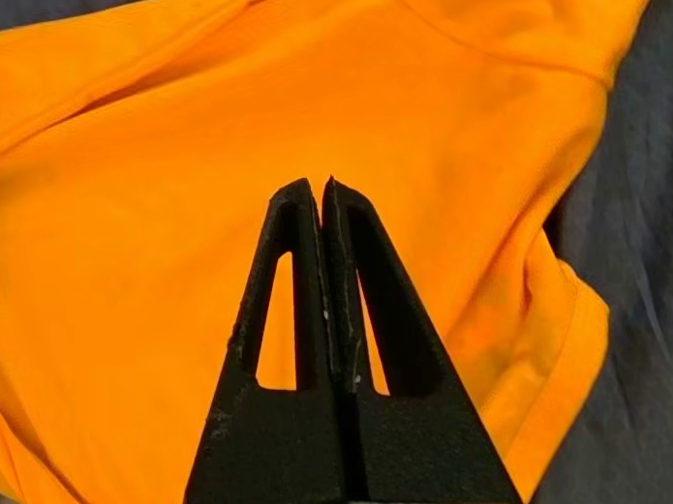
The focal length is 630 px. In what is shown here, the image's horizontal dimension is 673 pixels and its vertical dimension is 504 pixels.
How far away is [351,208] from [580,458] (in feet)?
0.607

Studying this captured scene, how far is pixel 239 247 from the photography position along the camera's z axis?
0.947ft

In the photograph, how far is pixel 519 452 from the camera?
241 millimetres

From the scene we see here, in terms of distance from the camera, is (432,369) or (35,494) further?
(35,494)

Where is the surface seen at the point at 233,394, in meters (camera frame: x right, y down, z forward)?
(-0.014, 0.019, 0.084)

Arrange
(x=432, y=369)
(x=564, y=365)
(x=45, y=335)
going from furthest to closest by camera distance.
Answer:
(x=45, y=335), (x=564, y=365), (x=432, y=369)

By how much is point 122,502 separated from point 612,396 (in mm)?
227

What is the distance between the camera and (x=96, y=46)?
29.9 centimetres

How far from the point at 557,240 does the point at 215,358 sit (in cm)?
15.8

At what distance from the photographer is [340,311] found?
99 millimetres

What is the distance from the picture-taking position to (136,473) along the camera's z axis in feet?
0.989

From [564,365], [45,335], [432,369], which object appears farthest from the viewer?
[45,335]

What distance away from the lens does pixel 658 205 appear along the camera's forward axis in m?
0.257

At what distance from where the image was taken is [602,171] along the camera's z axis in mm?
261

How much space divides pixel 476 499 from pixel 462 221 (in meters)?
0.189

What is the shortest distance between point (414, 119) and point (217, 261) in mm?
110

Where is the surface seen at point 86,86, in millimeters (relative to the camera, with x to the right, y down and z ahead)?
(-125, -82, 297)

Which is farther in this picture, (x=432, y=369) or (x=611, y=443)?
(x=611, y=443)

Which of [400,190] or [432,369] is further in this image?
[400,190]

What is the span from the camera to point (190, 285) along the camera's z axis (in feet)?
0.966

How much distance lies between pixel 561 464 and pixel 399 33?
186mm

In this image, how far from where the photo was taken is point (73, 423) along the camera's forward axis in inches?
12.09

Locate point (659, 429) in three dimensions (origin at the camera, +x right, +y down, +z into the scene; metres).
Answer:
(0.117, 0.065, 0.247)
